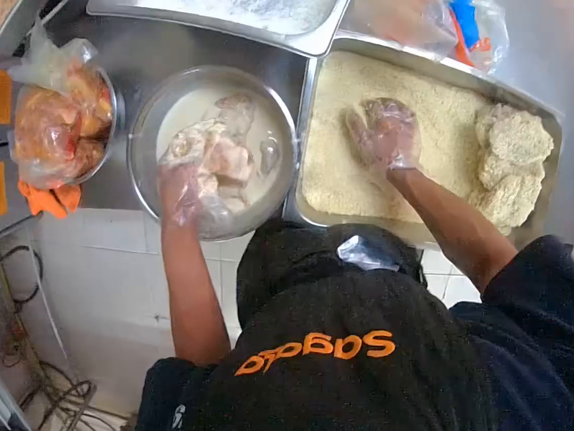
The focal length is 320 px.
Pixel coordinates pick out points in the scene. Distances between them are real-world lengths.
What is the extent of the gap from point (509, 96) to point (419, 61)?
0.676ft

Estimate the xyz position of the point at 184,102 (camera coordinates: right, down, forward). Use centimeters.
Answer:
(-18.1, -20.0, 51.1)

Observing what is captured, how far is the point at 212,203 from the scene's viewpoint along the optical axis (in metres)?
0.415

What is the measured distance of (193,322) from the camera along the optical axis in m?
0.390

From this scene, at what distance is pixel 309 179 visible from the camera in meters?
0.538

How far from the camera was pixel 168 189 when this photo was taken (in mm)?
388

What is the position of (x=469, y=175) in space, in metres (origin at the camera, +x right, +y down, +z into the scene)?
(0.361, -0.084, 0.547)

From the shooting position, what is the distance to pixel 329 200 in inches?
21.74

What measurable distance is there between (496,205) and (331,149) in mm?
320

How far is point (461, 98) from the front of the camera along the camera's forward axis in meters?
0.511

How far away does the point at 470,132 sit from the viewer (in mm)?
525

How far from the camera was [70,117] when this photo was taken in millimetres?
426

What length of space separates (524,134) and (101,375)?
256.9cm

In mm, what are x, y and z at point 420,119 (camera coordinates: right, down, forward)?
(248, -183, 533)

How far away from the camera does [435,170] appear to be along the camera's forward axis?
1.833 feet

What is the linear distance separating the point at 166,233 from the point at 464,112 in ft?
1.844
